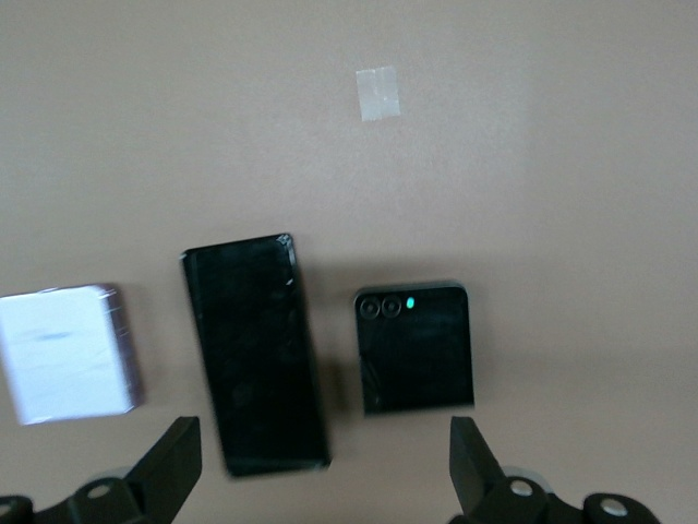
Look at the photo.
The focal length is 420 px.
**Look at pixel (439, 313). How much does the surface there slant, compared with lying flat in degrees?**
3

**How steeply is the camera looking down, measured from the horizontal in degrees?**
82

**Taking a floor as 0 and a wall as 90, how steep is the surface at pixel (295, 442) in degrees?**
2

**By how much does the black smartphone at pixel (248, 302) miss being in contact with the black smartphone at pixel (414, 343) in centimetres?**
2.7

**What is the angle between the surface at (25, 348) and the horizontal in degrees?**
1

